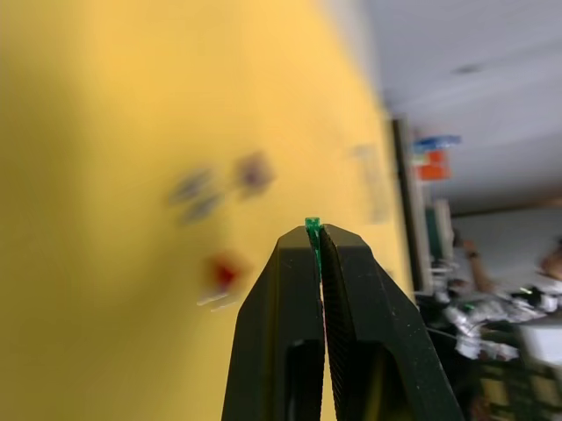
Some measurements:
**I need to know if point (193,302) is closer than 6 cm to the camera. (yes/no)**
no

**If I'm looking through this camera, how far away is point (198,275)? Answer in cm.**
Close to 13.3 cm.

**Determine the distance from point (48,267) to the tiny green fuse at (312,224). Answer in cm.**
That's roughly 7.1 cm.

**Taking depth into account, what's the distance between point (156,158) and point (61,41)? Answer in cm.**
About 4.4 cm, straight-line.

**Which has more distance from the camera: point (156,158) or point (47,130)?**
Point (156,158) is the farther one.

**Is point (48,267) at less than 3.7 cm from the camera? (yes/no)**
no

